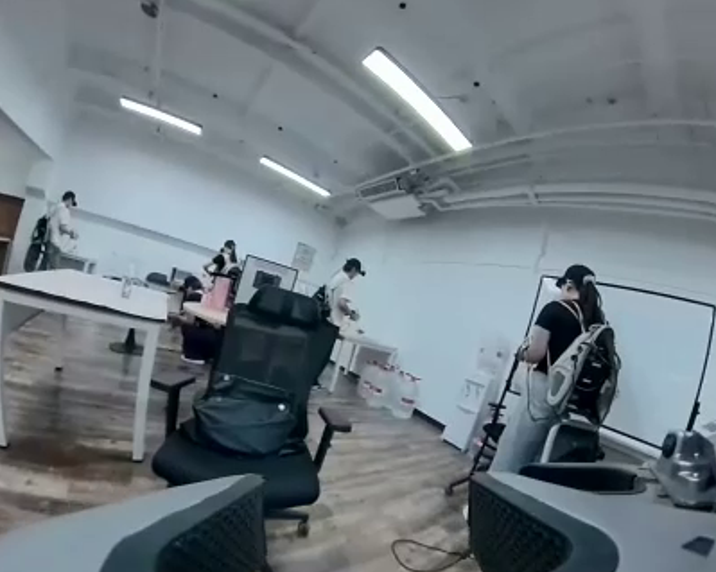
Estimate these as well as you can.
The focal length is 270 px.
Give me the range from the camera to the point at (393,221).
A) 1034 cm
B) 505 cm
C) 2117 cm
B) 505 cm

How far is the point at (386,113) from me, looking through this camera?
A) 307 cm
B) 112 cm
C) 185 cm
A) 307 cm

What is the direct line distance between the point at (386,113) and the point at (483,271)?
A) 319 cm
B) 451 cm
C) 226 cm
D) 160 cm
C) 226 cm

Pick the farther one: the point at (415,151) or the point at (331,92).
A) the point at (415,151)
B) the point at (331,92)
A) the point at (415,151)

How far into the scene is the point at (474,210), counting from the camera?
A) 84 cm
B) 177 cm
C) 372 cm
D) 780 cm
C) 372 cm

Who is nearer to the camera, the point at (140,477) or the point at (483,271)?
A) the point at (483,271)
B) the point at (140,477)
B) the point at (140,477)

